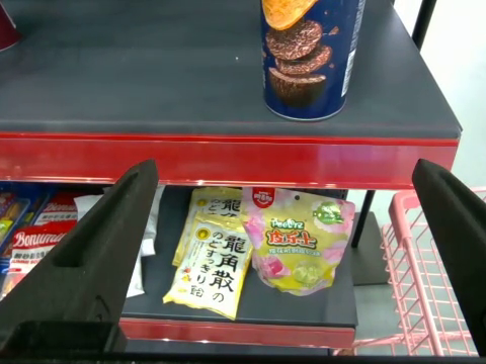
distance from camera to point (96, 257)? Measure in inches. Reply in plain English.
Seen from the camera, point (96, 257) lies at a depth of 3.2 inches.
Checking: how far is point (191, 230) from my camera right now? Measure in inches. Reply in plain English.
Point (191, 230) sits 26.4 inches from the camera.
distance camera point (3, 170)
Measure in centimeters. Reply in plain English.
Looking through the camera, point (3, 170) is about 28.1 centimeters away.
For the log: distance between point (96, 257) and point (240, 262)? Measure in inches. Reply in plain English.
Point (240, 262) lies at a distance from point (96, 257) of about 22.3 inches.
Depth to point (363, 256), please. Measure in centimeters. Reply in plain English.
The estimated depth of point (363, 256) from the camera is 114.5 centimeters.
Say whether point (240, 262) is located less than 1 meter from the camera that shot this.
yes
